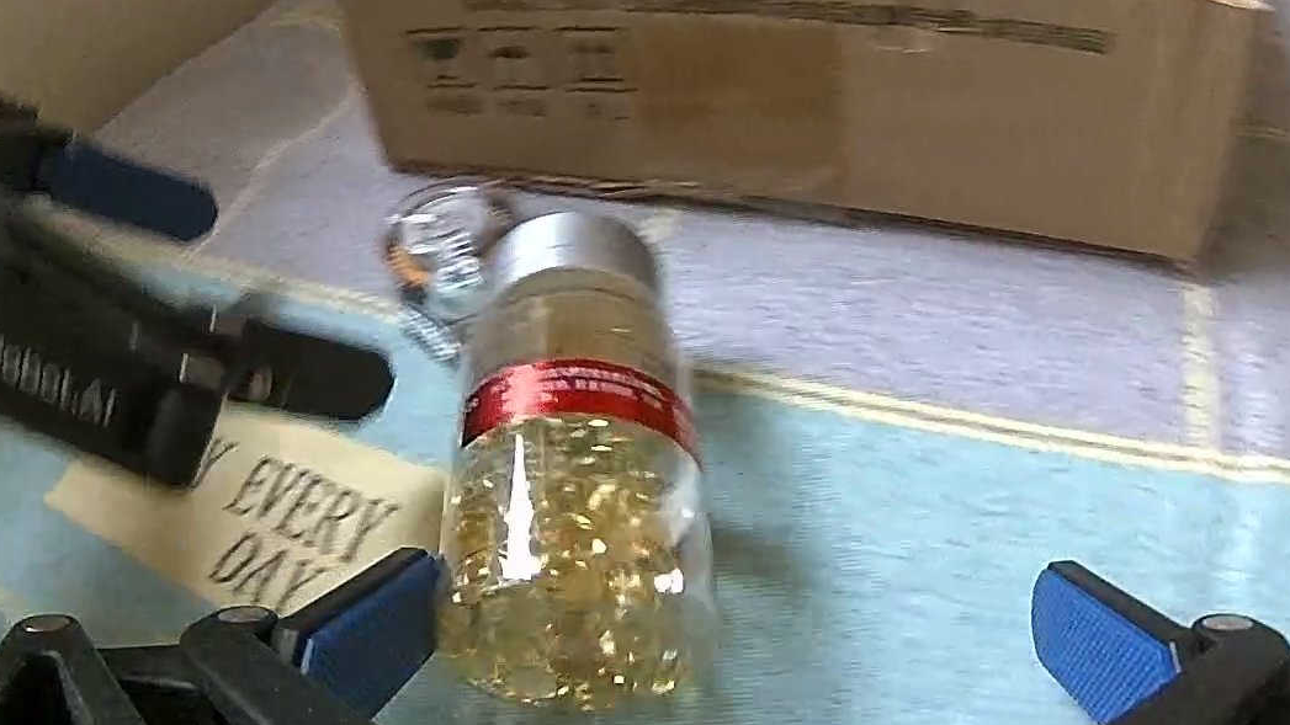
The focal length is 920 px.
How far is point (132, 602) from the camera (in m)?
0.17
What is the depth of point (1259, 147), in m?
0.27
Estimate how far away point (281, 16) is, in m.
0.39
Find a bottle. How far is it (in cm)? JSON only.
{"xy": [577, 537], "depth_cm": 11.8}
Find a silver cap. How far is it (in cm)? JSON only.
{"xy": [563, 243], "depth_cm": 16.7}
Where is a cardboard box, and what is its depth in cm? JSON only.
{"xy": [906, 75], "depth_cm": 20.9}
